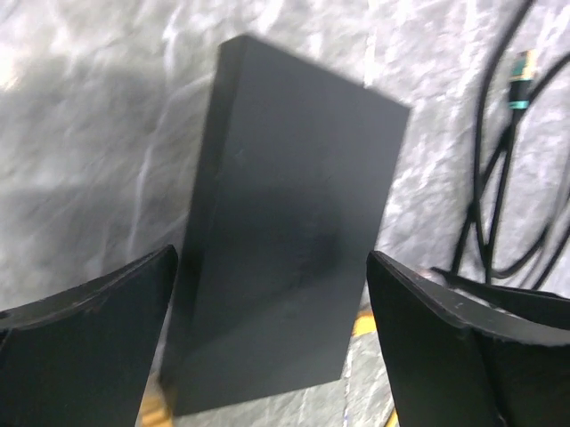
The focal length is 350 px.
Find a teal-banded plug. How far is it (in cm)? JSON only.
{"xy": [523, 75], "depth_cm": 26.4}
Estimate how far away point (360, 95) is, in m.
0.159
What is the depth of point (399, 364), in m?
0.106
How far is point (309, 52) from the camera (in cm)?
16.8
